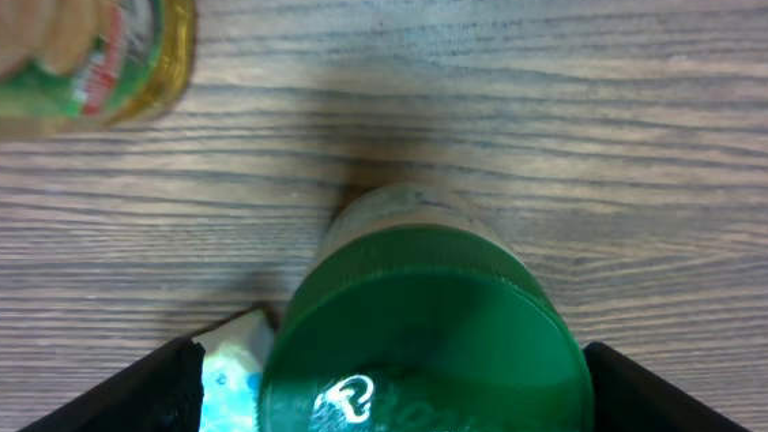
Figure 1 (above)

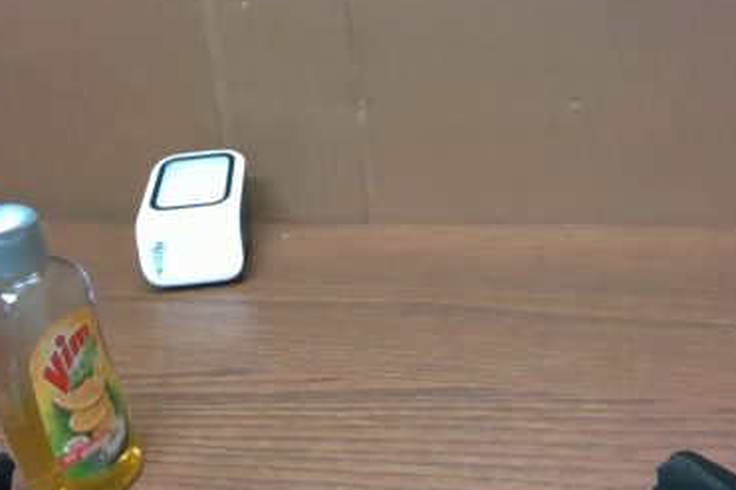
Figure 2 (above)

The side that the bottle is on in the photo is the left.
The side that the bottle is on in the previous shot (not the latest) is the left.
